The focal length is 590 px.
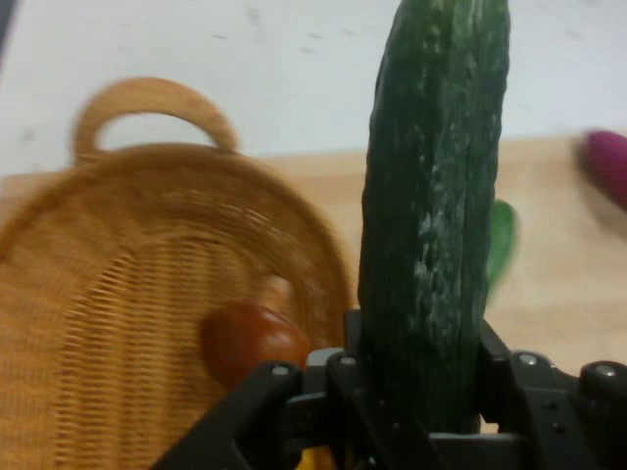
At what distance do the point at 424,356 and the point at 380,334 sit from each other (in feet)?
0.037

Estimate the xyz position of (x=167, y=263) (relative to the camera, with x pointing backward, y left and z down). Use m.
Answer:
(-0.421, 0.104, 0.021)

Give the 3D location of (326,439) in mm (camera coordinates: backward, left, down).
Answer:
(-134, -3, 46)

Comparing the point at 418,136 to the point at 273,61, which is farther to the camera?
the point at 273,61

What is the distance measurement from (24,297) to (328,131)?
0.259 metres

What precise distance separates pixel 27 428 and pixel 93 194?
15.7 cm

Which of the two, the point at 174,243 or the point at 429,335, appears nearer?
the point at 429,335

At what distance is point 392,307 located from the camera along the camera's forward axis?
138mm

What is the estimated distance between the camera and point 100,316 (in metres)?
0.411

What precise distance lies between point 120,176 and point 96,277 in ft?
0.240

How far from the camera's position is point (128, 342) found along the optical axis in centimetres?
40.5

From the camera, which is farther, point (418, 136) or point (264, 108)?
point (264, 108)

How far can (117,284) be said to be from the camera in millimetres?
416

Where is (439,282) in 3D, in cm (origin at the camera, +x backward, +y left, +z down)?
(-13.4, -2.8, 1.1)

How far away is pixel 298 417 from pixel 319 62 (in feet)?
1.412

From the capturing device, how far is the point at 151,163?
404 mm

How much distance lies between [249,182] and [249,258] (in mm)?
55

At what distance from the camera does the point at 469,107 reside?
131mm

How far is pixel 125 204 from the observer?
41.4cm

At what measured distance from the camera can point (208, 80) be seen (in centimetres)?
50.4

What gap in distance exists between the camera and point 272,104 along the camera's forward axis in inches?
19.68
